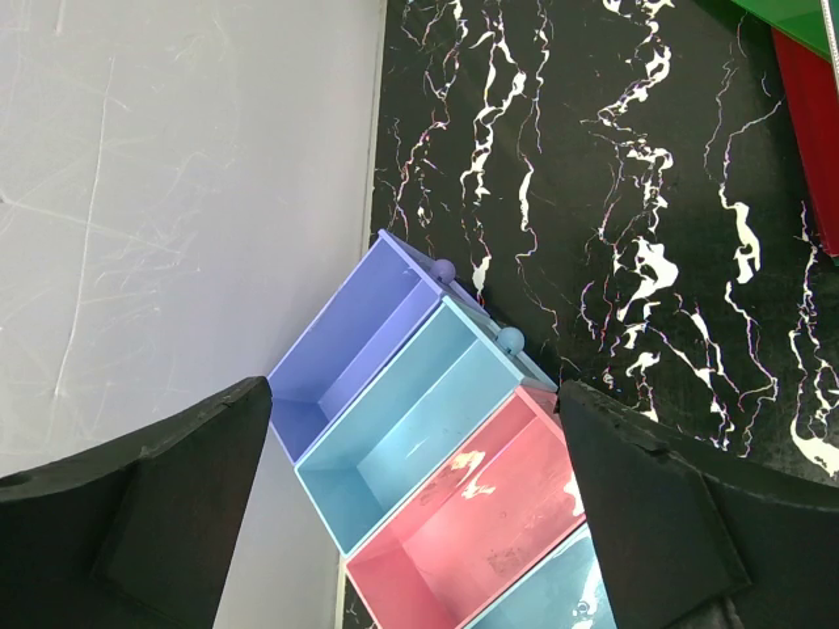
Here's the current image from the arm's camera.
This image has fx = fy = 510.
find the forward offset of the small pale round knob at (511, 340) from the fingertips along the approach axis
124 mm.
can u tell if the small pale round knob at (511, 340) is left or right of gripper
It's right for the small pale round knob at (511, 340).
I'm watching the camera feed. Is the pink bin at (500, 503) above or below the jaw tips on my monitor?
In the 2D image, the pink bin at (500, 503) is below the jaw tips.
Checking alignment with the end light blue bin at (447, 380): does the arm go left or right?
Easy: right.
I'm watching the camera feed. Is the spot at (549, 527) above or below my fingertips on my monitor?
In the image, the spot at (549, 527) is below the fingertips.
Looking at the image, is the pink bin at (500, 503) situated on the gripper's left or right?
Right, I think.
